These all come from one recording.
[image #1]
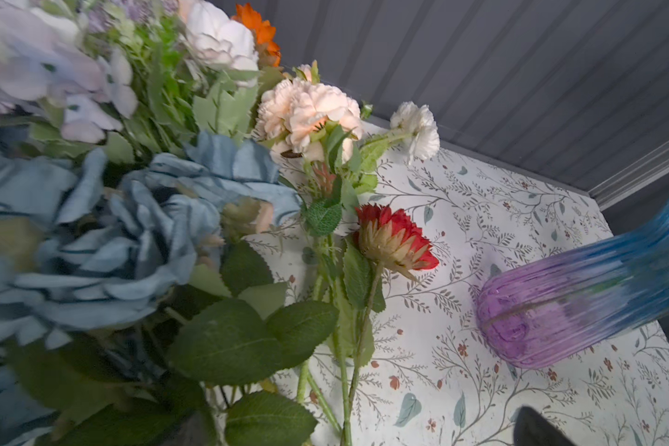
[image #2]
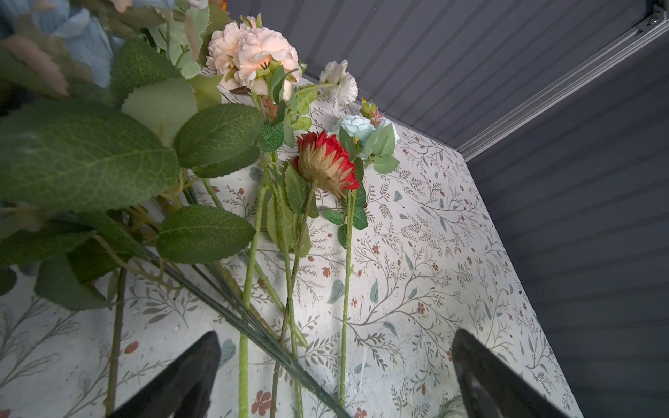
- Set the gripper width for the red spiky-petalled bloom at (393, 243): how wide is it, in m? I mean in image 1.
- 0.055 m
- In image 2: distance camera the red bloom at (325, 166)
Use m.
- 0.280 m
